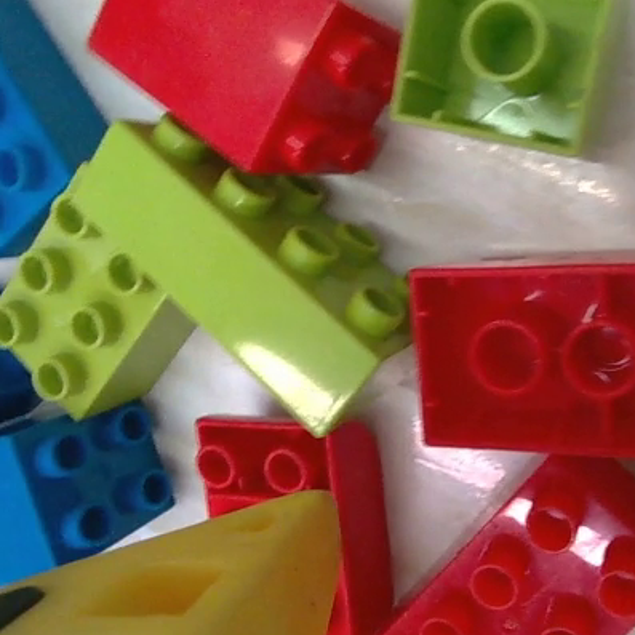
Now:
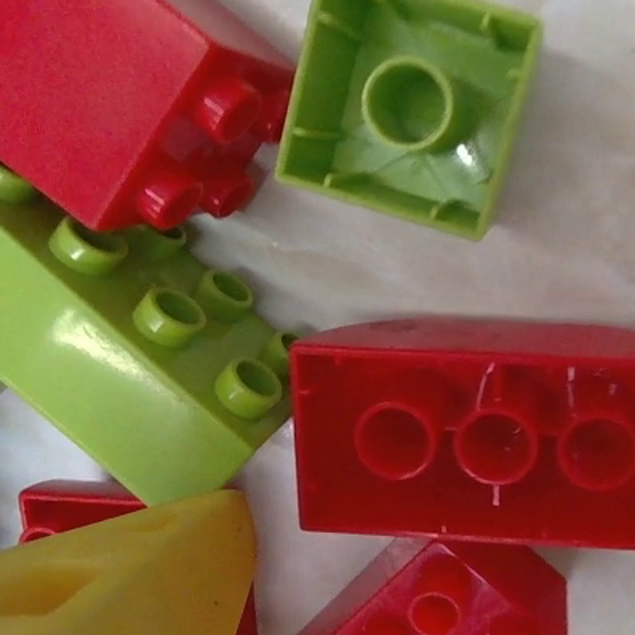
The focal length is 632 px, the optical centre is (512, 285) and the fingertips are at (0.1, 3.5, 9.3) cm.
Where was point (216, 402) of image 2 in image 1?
[349, 322]
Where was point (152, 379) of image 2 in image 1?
[297, 303]
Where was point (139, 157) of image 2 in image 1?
[282, 106]
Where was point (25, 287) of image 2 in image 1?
[203, 230]
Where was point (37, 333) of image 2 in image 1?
[212, 271]
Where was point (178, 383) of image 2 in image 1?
[317, 304]
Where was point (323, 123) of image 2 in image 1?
[432, 71]
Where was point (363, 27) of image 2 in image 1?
out of view
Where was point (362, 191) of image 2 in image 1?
[467, 124]
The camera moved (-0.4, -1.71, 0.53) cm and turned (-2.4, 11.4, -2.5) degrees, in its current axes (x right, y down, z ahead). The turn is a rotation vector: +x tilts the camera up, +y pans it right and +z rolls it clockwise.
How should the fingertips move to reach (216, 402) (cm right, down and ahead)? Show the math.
Same point in image 1: (349, 322)
Lens distortion: small
Corrected for the turn = (349, 322) rotated by (2.4, -11.4, 2.5) degrees = (205, 287)
Disparity in y = 287 - 402 = -115 px
Pixels from centre = 287 - 285 = 2 px
Depth = (focal length * move down - pixels from centre * move ahead) / disparity = (632 * (-1.71) - 2 * 0.53) / (-115) = (-1080.72 - 1.06) / (-115) = -1081.78 / (-115) = 9.4 cm
Right of the camera = (x - centre x) * depth / focal length = (216 - 512) * 9.4 / 632 = -4.4 cm
Down from the camera = (y - centre y) * depth / focal length = (402 - 285) * 9.4 / 632 = 1.7 cm
From the fingertips = (right, down, depth) - fingertips = (-4.4, 1.7, 9.4) - (0.1, 3.5, 9.3) = (-4.5, -1.8, 0.1) cm
Between the fingers? maybe
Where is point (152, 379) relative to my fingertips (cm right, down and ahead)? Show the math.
Same point in image 1: (297, 303)
Lens distortion: small
Corrected for the turn = (297, 303) rotated by (2.4, -11.4, 2.5) degrees = (144, 264)
Disparity in y = 264 - 379 = -115 px
Pixels from centre = 264 - 285 = -21 px
Depth = (focal length * move down - pixels from centre * move ahead) / disparity = (632 * (-1.71) - (-21) * 0.53) / (-115) = (-1080.72 - (-11.13)) / (-115) = -1069.59 / (-115) = 9.3 cm
Right of the camera = (x - centre x) * depth / focal length = (152 - 512) * 9.3 / 632 = -5.3 cm
Down from the camera = (y - centre y) * depth / focal length = (379 - 285) * 9.3 / 632 = 1.4 cm
From the fingertips = (right, down, depth) - fingertips = (-5.3, 1.4, 9.3) - (0.1, 3.5, 9.3) = (-5.4, -2.1, 0.0) cm
Between the fingers? no
